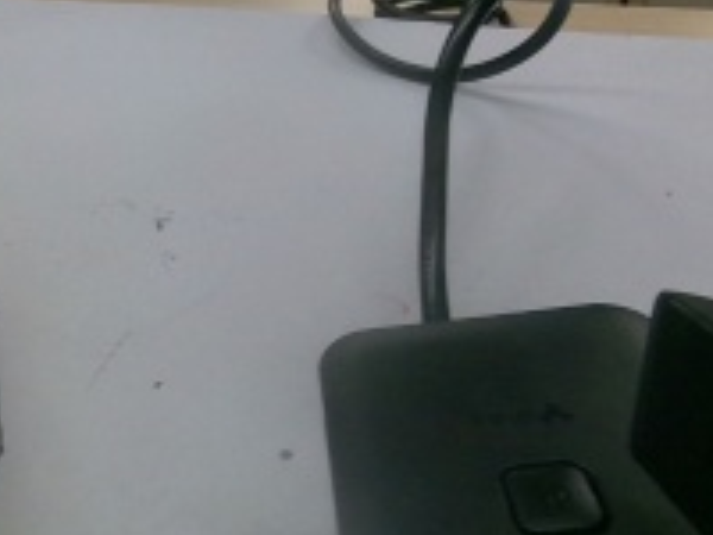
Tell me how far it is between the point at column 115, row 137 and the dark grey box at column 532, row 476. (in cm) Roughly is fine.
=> Close to 28 centimeters.
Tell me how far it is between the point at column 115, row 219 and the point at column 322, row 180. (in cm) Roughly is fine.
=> Close to 8 centimeters.
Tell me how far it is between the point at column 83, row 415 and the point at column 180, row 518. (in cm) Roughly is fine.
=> Close to 5 centimeters.
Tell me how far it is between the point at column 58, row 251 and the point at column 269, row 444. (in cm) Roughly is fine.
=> Close to 13 centimeters.
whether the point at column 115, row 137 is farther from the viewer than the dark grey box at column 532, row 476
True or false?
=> true
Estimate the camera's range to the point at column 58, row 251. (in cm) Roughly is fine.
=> Around 27 centimeters.
